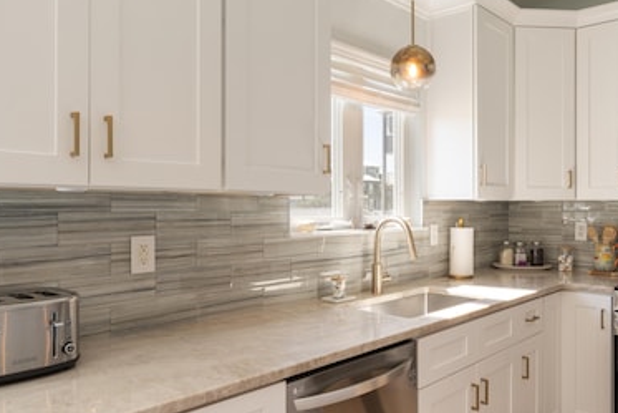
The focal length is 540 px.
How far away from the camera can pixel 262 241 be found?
217 cm

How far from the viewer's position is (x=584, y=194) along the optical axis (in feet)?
9.96

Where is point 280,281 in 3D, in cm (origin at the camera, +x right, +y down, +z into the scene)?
(-10, 30, 224)

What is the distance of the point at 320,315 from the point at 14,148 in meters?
1.15

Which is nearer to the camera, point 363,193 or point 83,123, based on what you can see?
point 83,123

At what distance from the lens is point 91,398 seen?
3.97ft

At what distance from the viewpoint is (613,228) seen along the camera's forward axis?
10.2ft

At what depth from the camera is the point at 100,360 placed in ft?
4.91

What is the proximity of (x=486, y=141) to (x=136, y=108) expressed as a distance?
199cm

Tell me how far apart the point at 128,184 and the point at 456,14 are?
212cm

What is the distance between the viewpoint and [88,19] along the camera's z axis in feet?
4.51

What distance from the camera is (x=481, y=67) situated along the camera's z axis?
281cm

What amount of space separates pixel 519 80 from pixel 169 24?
2267mm

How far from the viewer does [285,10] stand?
1.81 m

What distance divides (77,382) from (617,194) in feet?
9.34

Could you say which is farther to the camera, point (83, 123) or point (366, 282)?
point (366, 282)

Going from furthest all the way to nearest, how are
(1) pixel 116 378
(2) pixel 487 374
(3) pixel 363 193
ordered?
1. (3) pixel 363 193
2. (2) pixel 487 374
3. (1) pixel 116 378

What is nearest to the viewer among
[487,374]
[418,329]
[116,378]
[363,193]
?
[116,378]

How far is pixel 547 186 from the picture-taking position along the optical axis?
121 inches

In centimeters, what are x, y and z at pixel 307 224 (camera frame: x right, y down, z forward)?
(0, 8, 240)

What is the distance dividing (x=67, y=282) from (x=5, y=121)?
58 cm

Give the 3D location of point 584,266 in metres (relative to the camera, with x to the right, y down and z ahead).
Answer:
(1.80, 0.39, 3.30)

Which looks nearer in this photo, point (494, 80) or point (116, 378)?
point (116, 378)
